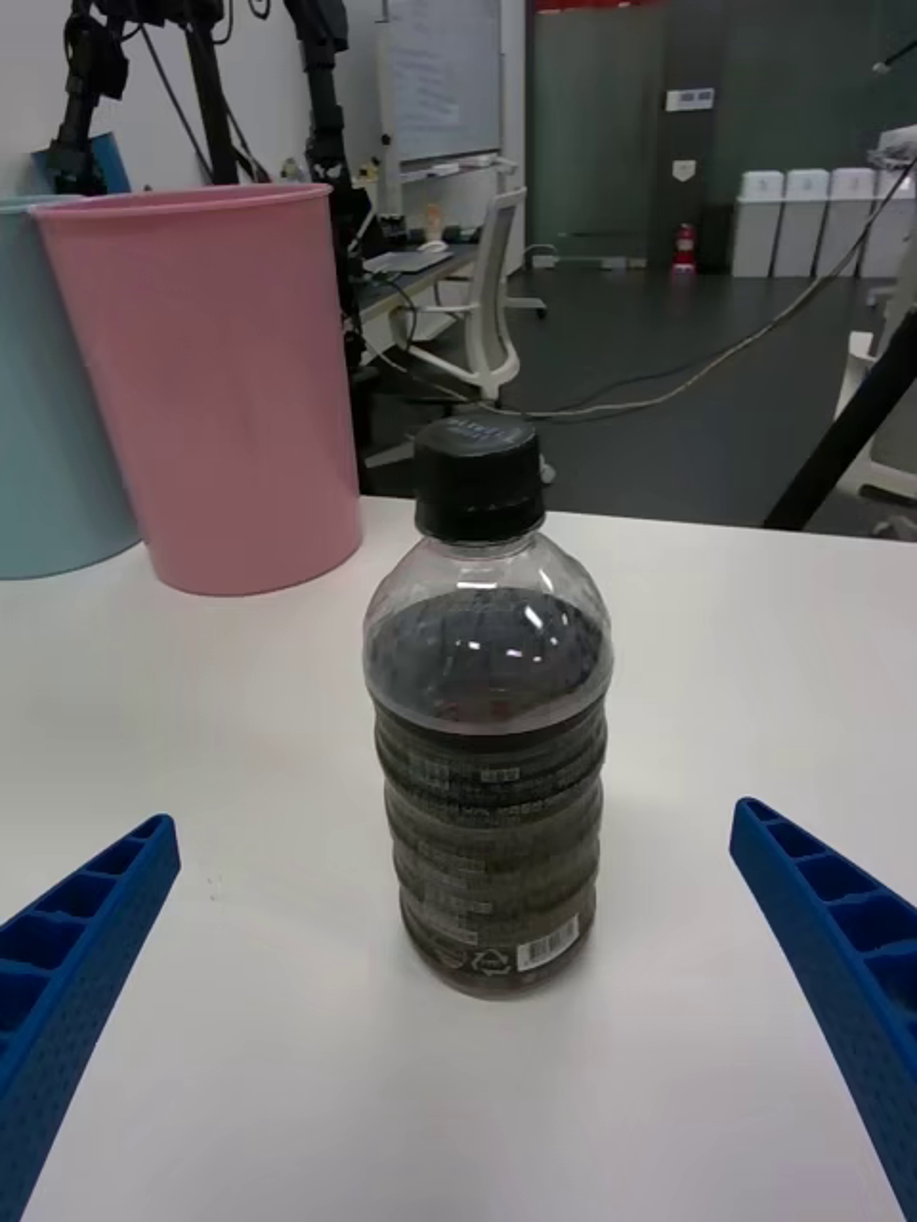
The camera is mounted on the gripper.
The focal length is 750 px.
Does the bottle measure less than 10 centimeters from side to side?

Yes

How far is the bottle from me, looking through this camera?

18.3 centimeters

